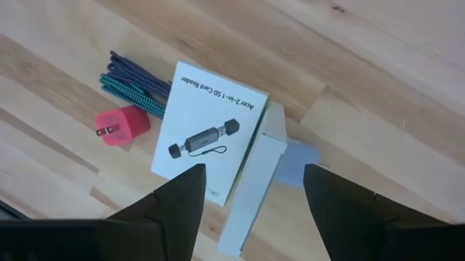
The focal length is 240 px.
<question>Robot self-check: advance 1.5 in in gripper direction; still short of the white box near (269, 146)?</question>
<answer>no</answer>
